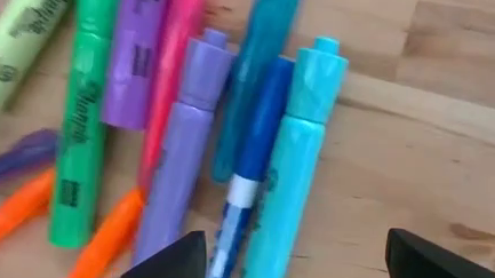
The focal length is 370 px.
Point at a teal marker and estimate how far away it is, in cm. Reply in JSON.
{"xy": [319, 72], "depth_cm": 12.8}
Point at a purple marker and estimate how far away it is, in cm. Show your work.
Pixel: (207, 64)
Endpoints: (163, 144), (201, 155)
Span in pixels = sqrt((201 - 163)^2 + (155 - 144)^2) = 40 px
Real span: about 1.6 cm
Depth = focal length * real span / span in pixels = 370 * 1.6 / 40 = 14.8 cm
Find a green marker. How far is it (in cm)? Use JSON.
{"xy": [34, 9], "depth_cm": 15.1}
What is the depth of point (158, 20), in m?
0.142
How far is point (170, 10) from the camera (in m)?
0.142
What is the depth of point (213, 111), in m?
0.145
